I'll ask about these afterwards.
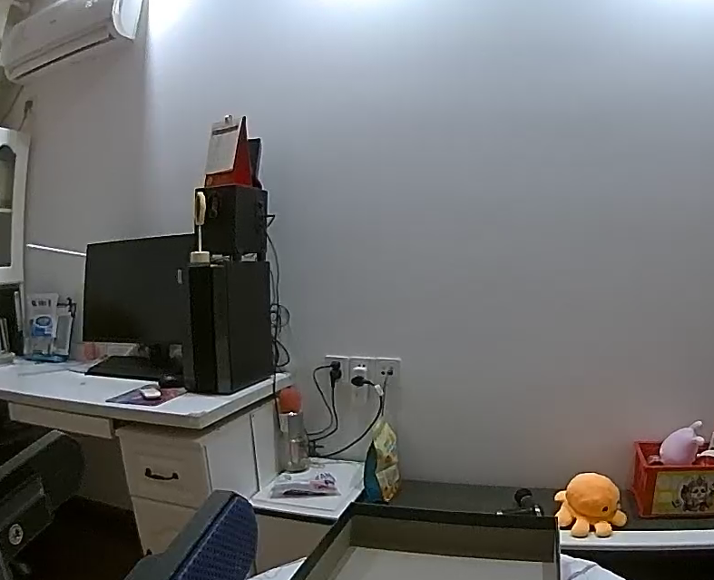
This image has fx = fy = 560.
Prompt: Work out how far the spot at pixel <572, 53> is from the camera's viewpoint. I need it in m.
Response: Looking through the camera, the spot at pixel <572, 53> is about 1.51 meters away.

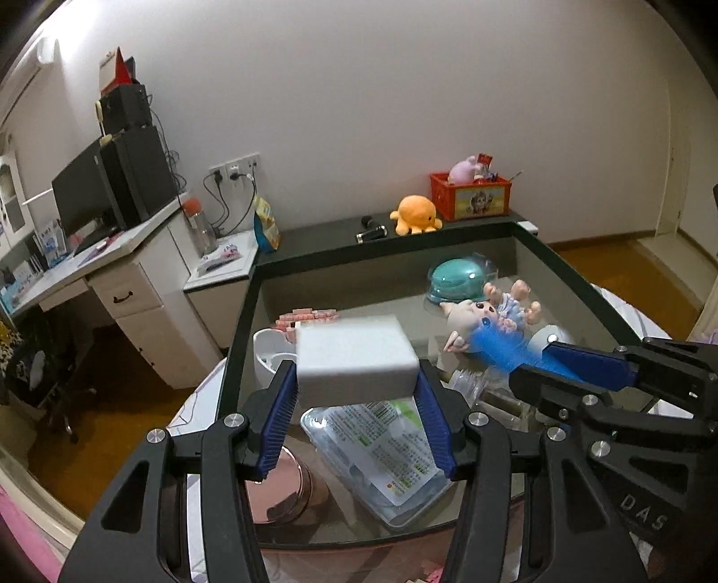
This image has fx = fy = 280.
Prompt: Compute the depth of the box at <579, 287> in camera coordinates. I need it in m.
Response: In camera coordinates, the box at <579, 287> has a depth of 0.17 meters.

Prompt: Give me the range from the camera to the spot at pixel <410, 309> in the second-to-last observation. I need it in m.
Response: The distance between the lens and the spot at pixel <410, 309> in the second-to-last observation is 1.69 meters.

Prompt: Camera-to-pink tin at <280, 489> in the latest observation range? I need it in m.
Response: The camera depth at the pink tin at <280, 489> in the latest observation is 0.10 meters.

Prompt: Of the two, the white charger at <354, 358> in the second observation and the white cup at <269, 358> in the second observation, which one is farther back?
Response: Comparing the white cup at <269, 358> in the second observation and the white charger at <354, 358> in the second observation, the more distant object is the white cup.

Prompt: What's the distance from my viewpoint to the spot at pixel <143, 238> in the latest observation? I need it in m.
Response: Relative to the camera, the spot at pixel <143, 238> in the latest observation sits at a depth of 0.71 meters.

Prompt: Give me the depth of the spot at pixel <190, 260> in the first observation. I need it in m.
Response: From where the picture was taken, the spot at pixel <190, 260> in the first observation is about 1.55 meters away.

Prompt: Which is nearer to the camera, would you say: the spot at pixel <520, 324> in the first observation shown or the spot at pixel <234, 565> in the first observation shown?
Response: Depth-wise, of the spot at pixel <520, 324> in the first observation shown and the spot at pixel <234, 565> in the first observation shown, the nearer is the spot at pixel <234, 565> in the first observation shown.

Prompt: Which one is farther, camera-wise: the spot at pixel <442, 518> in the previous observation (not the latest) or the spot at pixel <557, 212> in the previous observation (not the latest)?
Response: Between the spot at pixel <442, 518> in the previous observation (not the latest) and the spot at pixel <557, 212> in the previous observation (not the latest), the object deeper in the scene is the spot at pixel <557, 212> in the previous observation (not the latest).

